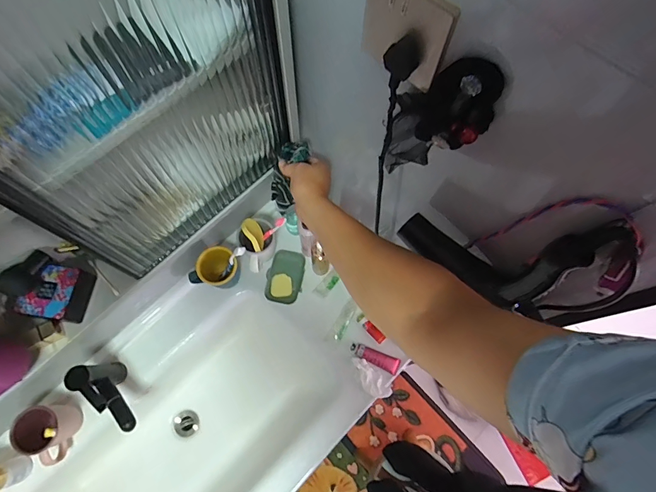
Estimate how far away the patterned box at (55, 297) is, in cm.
51.8
